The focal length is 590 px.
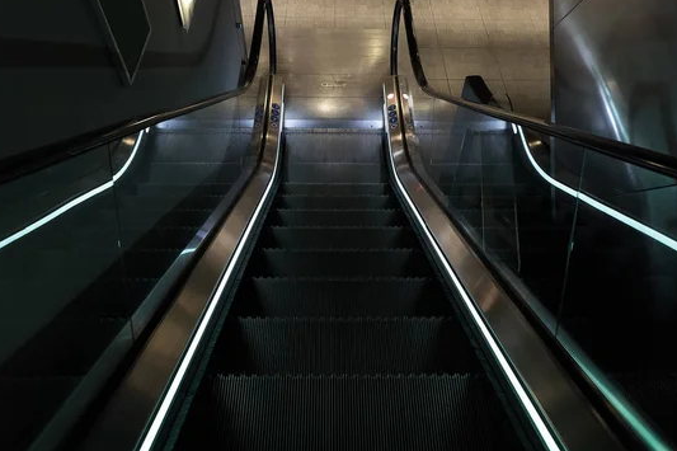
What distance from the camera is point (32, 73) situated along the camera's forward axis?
10.8ft

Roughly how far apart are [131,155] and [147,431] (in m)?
1.17

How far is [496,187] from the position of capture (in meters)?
3.42

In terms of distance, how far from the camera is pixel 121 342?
2147 millimetres

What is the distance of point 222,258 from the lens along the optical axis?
3264 mm

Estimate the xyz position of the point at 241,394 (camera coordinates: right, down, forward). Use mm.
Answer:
(-370, 647, 2274)

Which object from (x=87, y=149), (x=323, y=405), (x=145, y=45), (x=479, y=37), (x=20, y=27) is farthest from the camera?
(x=479, y=37)

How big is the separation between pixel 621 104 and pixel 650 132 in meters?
0.51

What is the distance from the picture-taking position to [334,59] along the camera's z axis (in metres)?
9.64

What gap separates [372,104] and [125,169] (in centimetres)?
622

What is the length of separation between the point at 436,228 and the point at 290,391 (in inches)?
77.4

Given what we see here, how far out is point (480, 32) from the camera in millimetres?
10797

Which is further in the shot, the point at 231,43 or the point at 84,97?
the point at 231,43

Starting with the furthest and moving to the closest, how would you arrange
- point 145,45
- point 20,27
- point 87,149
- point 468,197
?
point 145,45 → point 468,197 → point 20,27 → point 87,149

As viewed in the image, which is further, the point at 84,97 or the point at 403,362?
the point at 84,97

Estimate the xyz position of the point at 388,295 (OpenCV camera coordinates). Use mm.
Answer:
(279, 393, 3335)

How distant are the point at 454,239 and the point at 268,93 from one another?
4.71m

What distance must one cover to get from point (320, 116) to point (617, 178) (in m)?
6.19

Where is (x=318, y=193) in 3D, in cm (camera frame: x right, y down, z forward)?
(-20, -31, 587)

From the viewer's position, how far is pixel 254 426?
85.9 inches

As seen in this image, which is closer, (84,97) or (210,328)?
(210,328)

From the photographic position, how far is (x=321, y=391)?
228 centimetres

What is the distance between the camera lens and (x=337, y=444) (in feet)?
6.80
